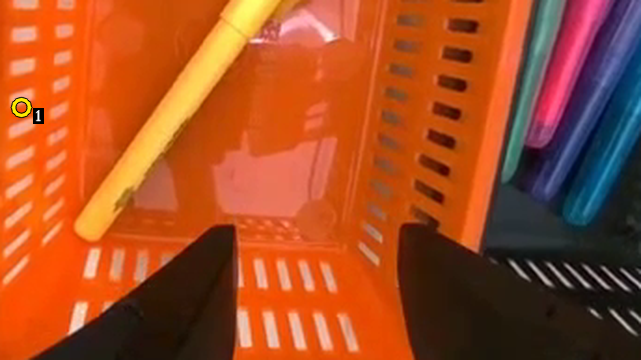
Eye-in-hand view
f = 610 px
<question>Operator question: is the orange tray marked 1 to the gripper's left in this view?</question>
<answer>Yes</answer>
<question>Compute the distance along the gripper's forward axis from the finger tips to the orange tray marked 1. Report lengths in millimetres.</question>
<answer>31 mm</answer>
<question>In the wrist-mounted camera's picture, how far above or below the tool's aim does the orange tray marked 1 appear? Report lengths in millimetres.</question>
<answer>Up by 19 mm</answer>
